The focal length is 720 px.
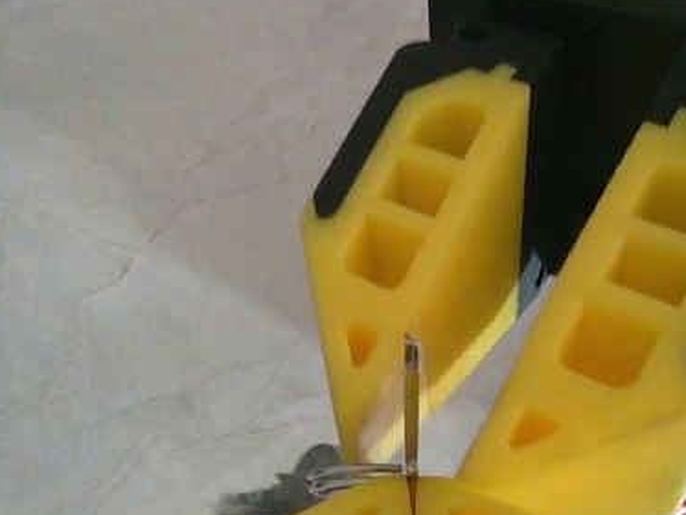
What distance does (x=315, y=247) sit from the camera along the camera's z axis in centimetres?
11.2

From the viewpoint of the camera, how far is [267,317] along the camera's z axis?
1.167ft

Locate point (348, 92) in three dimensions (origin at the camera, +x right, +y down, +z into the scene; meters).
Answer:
(0.004, -0.099, 0.435)

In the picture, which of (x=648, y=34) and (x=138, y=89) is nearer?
(x=648, y=34)

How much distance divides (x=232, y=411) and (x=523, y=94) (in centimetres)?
25.0

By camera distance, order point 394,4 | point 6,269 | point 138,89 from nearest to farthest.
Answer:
1. point 6,269
2. point 138,89
3. point 394,4

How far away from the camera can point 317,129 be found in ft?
1.35

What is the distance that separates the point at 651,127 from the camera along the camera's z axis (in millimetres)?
101

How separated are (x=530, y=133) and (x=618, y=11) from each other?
0.084ft

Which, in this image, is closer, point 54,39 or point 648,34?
point 648,34

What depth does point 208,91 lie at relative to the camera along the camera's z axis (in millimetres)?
379

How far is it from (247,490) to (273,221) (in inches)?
5.17

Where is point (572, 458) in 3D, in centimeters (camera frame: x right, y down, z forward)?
(2.8, 2.5, 8.7)

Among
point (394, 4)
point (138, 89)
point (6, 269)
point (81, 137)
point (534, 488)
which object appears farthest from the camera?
point (394, 4)

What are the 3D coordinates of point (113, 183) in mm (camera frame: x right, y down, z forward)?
(-102, -33, 333)

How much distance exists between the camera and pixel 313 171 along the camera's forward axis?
1.314ft

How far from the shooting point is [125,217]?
33.2 cm

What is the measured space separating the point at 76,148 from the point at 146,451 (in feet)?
0.44

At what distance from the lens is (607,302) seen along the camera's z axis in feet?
0.30

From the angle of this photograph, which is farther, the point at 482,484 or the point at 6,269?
the point at 6,269

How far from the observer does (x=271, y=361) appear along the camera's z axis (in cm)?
35.0

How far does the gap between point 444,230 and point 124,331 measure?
0.776 ft

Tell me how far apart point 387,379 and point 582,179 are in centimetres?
7.0
